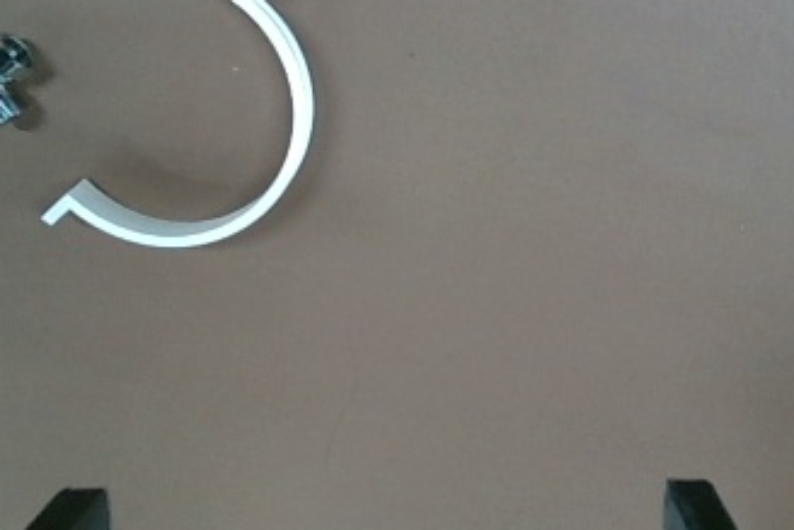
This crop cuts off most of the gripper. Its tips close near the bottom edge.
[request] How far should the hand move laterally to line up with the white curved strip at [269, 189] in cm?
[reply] Left by 9.5 centimetres
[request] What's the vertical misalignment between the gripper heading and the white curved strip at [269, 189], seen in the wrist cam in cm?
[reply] Up by 0.7 centimetres
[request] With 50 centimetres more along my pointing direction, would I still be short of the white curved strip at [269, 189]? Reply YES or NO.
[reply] NO
